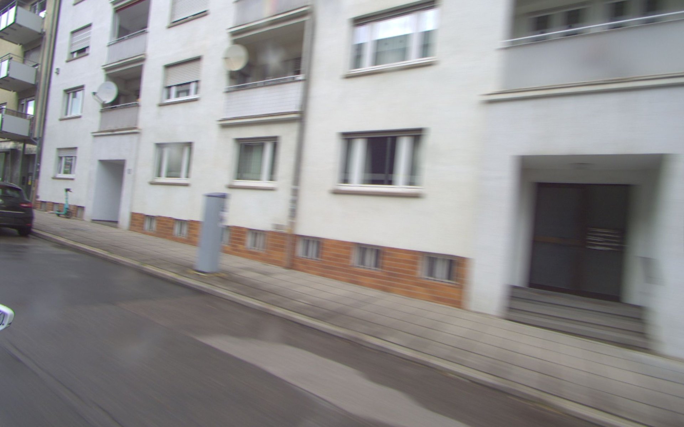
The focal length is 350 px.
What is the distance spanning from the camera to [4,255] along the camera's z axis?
7.24 metres

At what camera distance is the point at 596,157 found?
597 cm

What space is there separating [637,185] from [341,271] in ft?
20.0

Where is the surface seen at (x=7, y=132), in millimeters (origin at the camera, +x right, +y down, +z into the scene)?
(-16930, -4400, 17699)

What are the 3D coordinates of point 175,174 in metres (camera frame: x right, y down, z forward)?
(-6.08, -1.68, 12.70)

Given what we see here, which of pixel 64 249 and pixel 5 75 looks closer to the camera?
pixel 64 249

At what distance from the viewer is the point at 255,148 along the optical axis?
34.7 ft

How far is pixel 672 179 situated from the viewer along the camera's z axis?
5362mm

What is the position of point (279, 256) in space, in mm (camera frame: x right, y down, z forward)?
(-1701, 842, 9312)

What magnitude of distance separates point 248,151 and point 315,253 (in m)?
3.84

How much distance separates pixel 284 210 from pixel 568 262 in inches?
260

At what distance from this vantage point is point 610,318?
19.6 ft

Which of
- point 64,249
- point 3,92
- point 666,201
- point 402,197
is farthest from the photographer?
point 3,92

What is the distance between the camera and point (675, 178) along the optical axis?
17.6ft

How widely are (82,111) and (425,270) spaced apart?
16904mm

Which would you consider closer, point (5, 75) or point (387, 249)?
point (387, 249)

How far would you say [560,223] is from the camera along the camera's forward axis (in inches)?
285

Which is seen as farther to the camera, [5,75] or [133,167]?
[5,75]

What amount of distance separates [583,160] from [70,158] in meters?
20.0

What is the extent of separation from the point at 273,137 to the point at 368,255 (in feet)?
14.0

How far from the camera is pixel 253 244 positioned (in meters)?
10.4

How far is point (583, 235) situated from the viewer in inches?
277

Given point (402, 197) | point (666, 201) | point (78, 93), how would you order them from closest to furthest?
point (666, 201)
point (402, 197)
point (78, 93)
